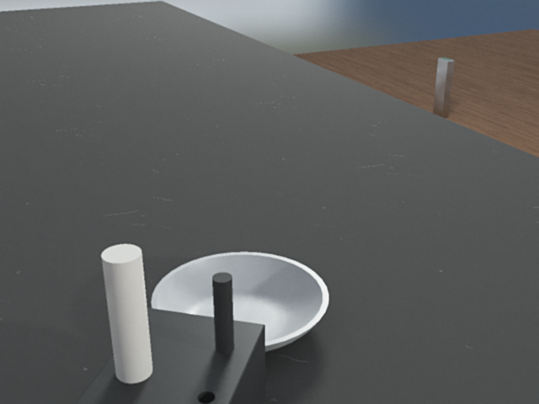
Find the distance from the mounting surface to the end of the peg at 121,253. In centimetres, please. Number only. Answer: 5.6
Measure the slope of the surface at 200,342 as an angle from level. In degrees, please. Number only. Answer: 0
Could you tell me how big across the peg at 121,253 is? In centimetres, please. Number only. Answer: 1.5
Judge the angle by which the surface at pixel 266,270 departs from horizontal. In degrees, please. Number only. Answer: 47
